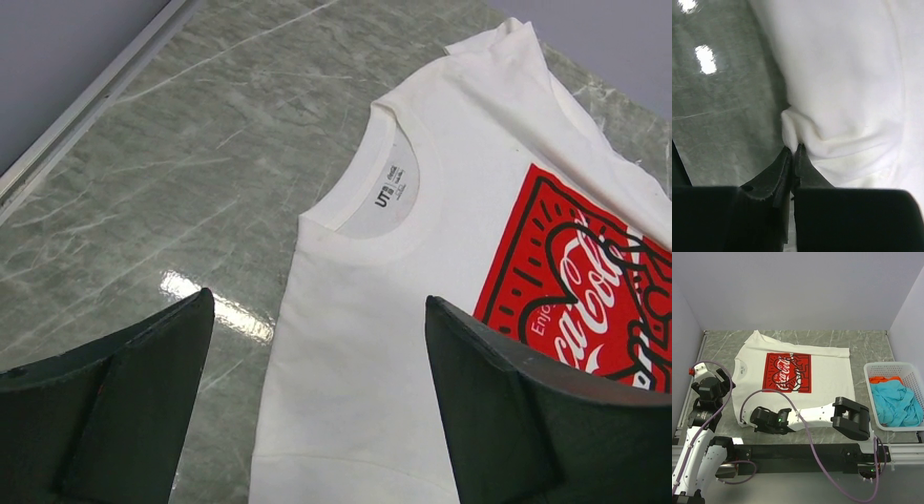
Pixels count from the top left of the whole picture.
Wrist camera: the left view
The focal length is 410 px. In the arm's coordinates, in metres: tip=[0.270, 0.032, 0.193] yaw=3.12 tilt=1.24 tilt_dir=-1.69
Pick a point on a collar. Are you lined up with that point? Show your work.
Collar: pixel (388, 188)
Going straight down, the gripper lands at: (261, 353)
Offset right in the picture: about 0.108 m
Offset up in the picture: about 0.155 m
Picture right, in the arm's axes = (cos(yaw), sin(yaw)) = (cos(3.12), sin(3.12)) = (-1.000, 0.022)
Picture up, in the arm's axes = (-sin(yaw), cos(yaw)) = (-0.022, -1.000)
Move = offset right * picture right + offset up * picture up = 0.108 * (-1.000, 0.022) + 0.155 * (-0.022, -1.000) = (-0.111, -0.153) m
Target = tip + move = (0.270, 0.032) + (-0.111, -0.153) = (0.159, -0.121) m
Distance to move = sqrt((-0.111)^2 + (-0.153)^2) = 0.189 m
Lined up (within 0.02 m)? 0.189 >= 0.02, so no
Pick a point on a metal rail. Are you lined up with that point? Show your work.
Metal rail: pixel (94, 94)
Going straight down, the gripper lands at: (261, 353)
Offset right in the picture: about -0.158 m
Offset up in the picture: about 0.210 m
Picture right, in the arm's axes = (cos(yaw), sin(yaw)) = (cos(3.12), sin(3.12)) = (-1.000, 0.022)
Picture up, in the arm's axes = (-sin(yaw), cos(yaw)) = (-0.022, -1.000)
Move = offset right * picture right + offset up * picture up = -0.158 * (-1.000, 0.022) + 0.210 * (-0.022, -1.000) = (0.153, -0.213) m
Target = tip + move = (0.270, 0.032) + (0.153, -0.213) = (0.423, -0.181) m
Distance to move = sqrt(0.153^2 + (-0.213)^2) = 0.262 m
Lined up (within 0.02 m)? 0.262 >= 0.02, so no
